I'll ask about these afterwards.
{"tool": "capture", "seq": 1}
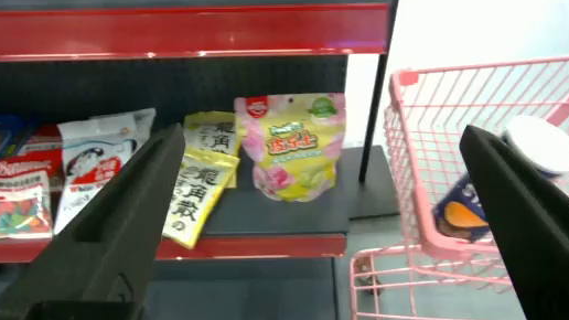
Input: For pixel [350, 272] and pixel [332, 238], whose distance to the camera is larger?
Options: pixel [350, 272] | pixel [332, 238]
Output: pixel [350, 272]
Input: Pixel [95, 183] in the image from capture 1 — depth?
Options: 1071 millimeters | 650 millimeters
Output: 650 millimeters
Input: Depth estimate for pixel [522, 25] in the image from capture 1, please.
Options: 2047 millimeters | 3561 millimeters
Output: 2047 millimeters
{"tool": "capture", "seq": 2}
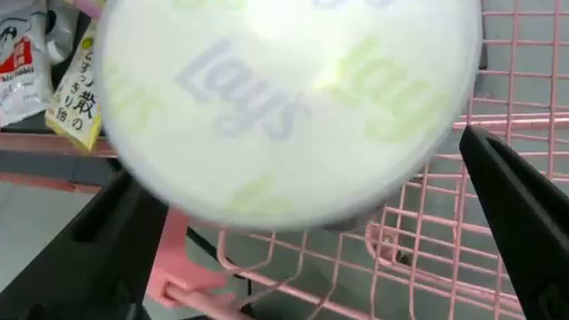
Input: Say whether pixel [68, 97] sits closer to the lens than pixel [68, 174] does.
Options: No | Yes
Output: Yes
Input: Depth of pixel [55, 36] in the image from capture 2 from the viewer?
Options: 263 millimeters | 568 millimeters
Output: 568 millimeters
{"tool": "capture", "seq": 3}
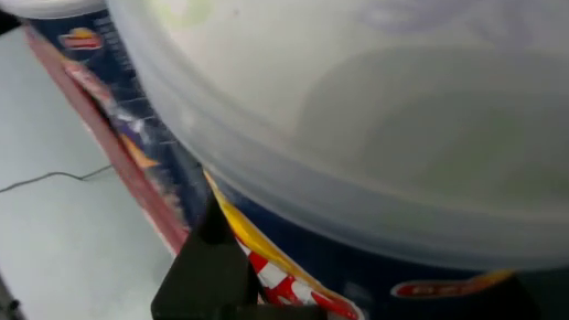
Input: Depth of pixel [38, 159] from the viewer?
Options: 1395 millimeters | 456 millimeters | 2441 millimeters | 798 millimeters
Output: 1395 millimeters
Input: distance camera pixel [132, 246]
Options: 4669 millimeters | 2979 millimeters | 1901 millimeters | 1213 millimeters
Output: 1213 millimeters
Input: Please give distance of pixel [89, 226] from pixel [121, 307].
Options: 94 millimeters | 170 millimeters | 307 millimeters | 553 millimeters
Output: 307 millimeters
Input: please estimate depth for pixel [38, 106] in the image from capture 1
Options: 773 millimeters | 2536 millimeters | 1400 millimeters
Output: 773 millimeters
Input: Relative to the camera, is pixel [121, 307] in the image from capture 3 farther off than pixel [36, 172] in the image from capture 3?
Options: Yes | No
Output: No
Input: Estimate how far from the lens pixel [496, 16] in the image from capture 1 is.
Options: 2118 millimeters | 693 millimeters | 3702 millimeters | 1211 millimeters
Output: 2118 millimeters
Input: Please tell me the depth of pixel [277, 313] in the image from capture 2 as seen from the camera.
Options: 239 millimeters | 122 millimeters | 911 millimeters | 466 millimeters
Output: 911 millimeters
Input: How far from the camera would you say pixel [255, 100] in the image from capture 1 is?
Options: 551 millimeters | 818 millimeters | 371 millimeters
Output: 551 millimeters
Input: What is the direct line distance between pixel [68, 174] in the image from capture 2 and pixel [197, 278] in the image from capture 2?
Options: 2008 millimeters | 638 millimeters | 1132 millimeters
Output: 1132 millimeters
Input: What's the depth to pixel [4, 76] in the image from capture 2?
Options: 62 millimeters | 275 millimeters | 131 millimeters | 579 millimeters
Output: 579 millimeters
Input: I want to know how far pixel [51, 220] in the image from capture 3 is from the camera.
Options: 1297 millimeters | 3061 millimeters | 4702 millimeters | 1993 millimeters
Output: 1297 millimeters
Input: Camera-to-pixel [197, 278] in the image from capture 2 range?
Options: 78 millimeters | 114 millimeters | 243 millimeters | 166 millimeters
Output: 166 millimeters
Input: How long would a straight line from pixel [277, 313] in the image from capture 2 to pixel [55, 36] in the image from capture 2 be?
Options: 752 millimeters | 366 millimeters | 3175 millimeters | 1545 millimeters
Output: 752 millimeters
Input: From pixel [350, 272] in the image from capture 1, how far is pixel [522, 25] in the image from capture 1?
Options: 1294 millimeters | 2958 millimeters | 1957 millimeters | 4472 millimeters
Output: 1957 millimeters
